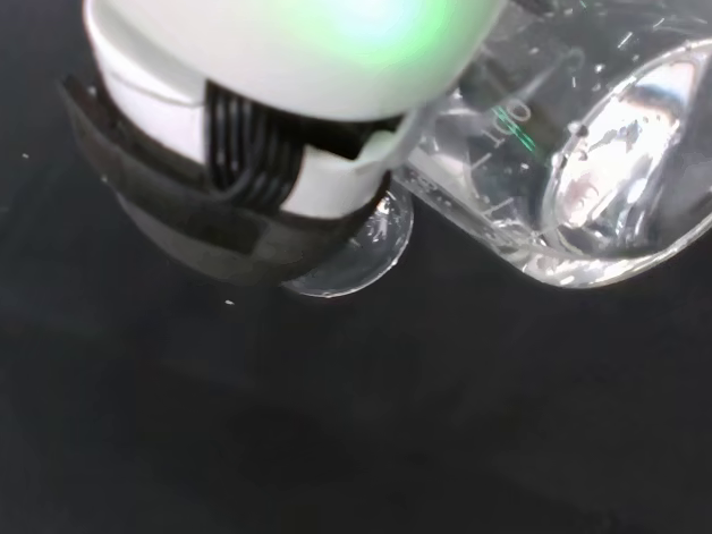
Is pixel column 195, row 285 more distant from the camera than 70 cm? No
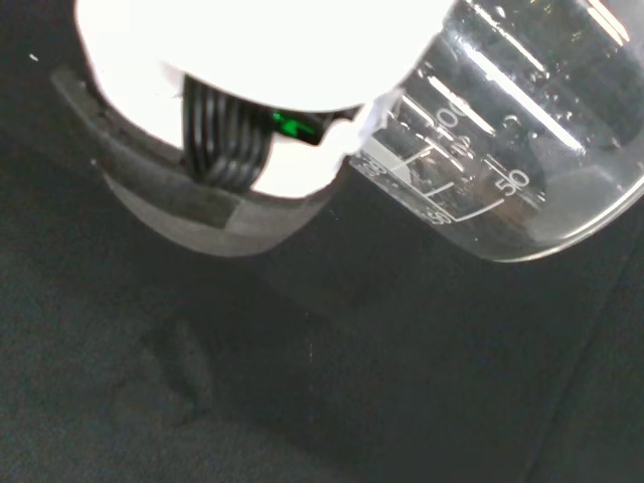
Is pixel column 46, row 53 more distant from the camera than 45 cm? No
